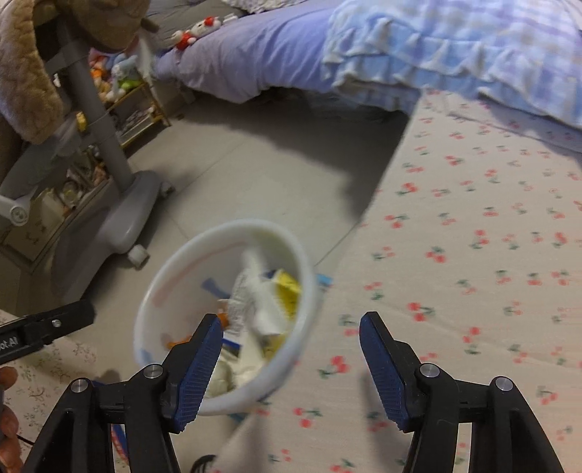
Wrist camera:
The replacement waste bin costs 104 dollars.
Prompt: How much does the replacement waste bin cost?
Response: The replacement waste bin costs 104 dollars.

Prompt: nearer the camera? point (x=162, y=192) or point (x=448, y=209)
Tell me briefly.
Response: Point (x=448, y=209) is in front.

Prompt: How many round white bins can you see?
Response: I can see one round white bin.

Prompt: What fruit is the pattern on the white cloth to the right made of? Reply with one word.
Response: Cherries

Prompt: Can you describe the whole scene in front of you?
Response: I see a room with a pale floor and a round white bin holding some rubbish, beside a surface covered in a light printed cloth. Blue and lavender bedding is at the back, and on the left there are soft toys and a grey stand on wheels. Black gripper parts show along the bottom of the view.

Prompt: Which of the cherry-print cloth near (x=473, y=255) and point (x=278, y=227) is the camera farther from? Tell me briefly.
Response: Looks like point (x=278, y=227).

